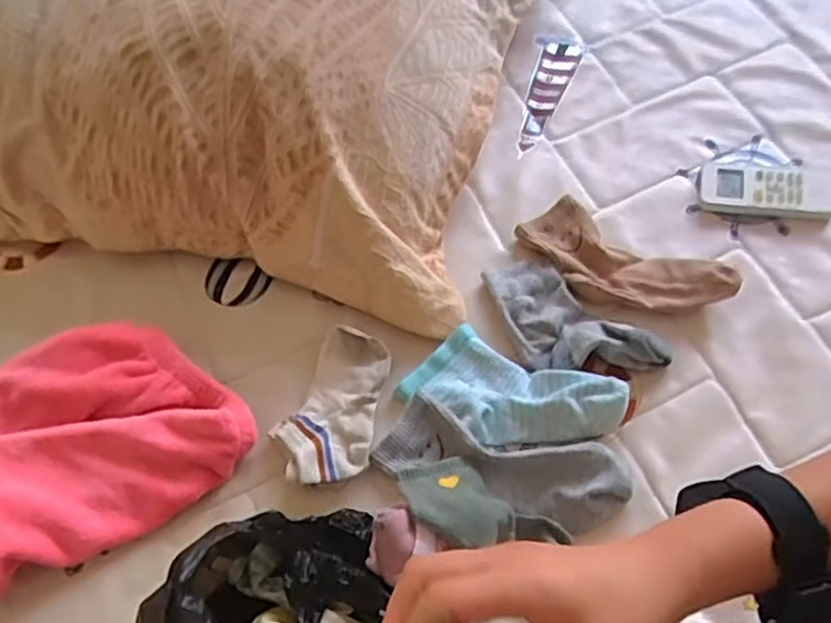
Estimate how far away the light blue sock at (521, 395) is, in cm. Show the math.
Endpoints: (419, 366), (612, 434)
True size ≈ 17.7 cm
Size in pixels = √((612 - 419)² + (434 - 366)²) = 205 px
Focal length ≈ 700 px
Distance = focal length · true size / size in pixels = 700 · 17.7 / 205 = 60.4 cm
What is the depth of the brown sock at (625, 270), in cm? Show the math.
Endpoints: (520, 223), (709, 304)
True size ≈ 19.6 cm
Size in pixels = √((709 - 520)² + (304 - 223)²) = 206 px
Distance = focal length · true size / size in pixels = 700 · 19.6 / 206 = 66.6 cm
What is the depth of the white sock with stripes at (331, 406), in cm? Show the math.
Endpoints: (381, 341), (296, 484)
True size ≈ 14.8 cm
Size in pixels = √((381 - 296)² + (484 - 341)²) = 166 px
Distance = focal length · true size / size in pixels = 700 · 14.8 / 166 = 62.4 cm
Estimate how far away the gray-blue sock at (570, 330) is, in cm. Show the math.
Endpoints: (488, 271), (646, 373)
True size ≈ 17.2 cm
Size in pixels = √((646 - 488)² + (373 - 271)²) = 188 px
Distance = focal length · true size / size in pixels = 700 · 17.2 / 188 = 64.0 cm
